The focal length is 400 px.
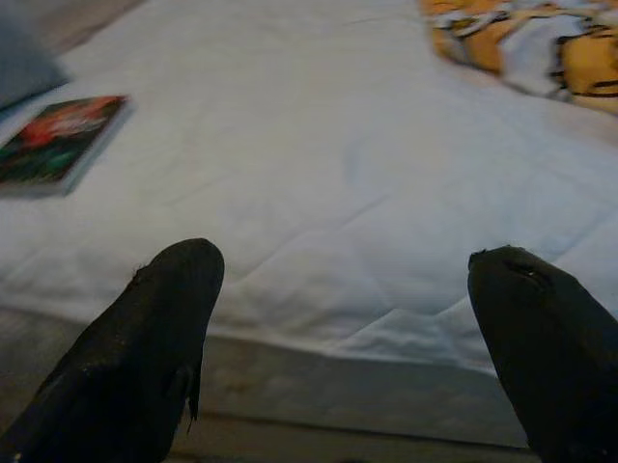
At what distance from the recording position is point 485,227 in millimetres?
351

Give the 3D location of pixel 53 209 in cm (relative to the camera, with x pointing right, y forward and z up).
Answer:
(-28.3, 42.1, 2.6)

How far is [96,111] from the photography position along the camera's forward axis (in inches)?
21.01

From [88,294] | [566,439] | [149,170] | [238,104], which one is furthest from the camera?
[238,104]

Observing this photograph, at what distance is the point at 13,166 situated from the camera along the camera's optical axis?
18.23 inches

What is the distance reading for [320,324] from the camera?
1.200 feet

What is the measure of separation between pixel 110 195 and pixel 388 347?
1.098 ft

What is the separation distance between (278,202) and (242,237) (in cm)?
5.1

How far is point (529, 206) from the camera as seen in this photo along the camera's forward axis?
35.5cm

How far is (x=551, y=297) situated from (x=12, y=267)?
489mm

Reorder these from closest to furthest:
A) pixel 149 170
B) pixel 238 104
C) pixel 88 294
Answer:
pixel 88 294, pixel 149 170, pixel 238 104

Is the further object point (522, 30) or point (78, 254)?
point (522, 30)

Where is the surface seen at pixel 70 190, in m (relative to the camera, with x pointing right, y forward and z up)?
(-0.276, 0.439, 0.049)

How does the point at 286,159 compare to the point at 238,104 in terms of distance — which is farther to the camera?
the point at 238,104

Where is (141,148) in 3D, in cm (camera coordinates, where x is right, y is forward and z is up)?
(-21.4, 48.2, 10.6)

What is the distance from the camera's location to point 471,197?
14.51 inches

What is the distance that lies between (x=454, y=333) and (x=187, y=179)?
314 millimetres

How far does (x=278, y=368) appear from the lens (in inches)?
15.85

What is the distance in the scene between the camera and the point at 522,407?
76 millimetres

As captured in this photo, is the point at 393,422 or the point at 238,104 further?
the point at 238,104

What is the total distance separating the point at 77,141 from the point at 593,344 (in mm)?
561

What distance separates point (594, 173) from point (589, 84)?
136mm

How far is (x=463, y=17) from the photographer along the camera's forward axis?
2.040 feet
